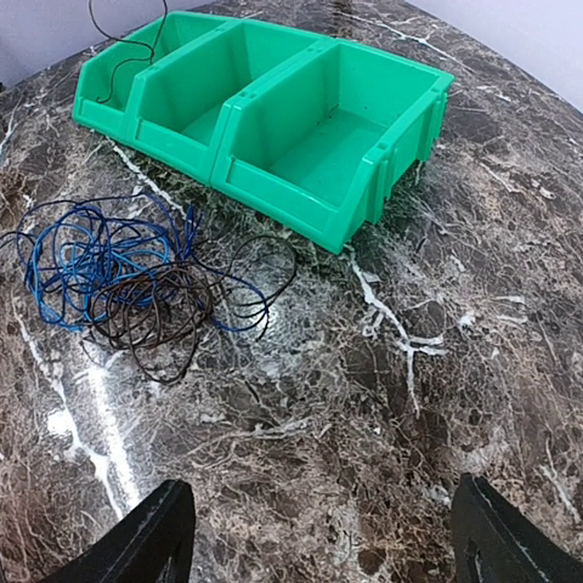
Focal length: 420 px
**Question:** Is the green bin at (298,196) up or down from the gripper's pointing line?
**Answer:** up

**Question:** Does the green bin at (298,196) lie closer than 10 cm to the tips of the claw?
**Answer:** no

